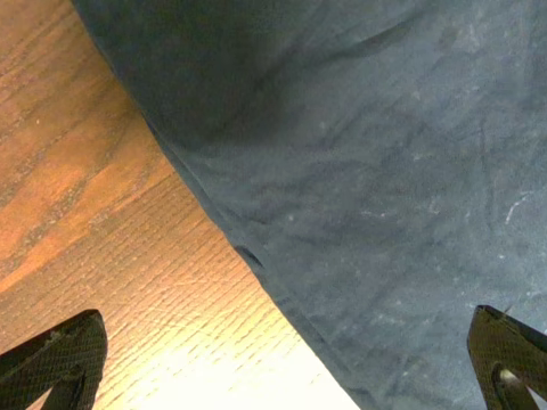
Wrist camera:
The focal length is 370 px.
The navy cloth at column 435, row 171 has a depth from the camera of 210 millimeters.
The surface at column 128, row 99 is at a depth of 197 millimeters.
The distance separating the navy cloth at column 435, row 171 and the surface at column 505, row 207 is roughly 49 millimeters.
